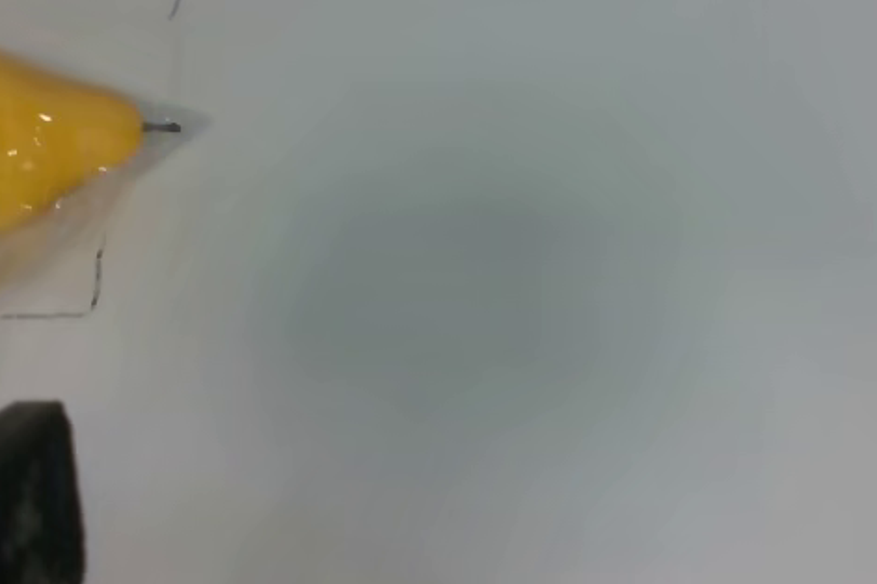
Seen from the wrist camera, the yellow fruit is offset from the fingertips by 6.9 in left.
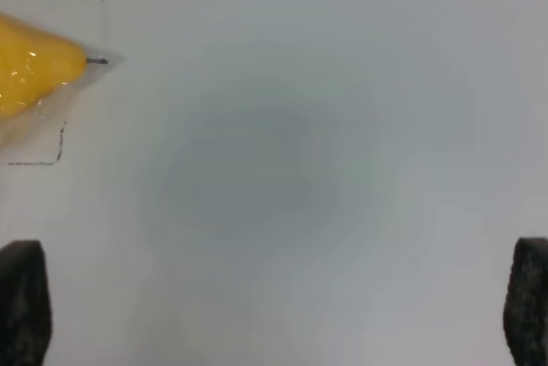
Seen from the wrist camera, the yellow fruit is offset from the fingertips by 6.7 in left.
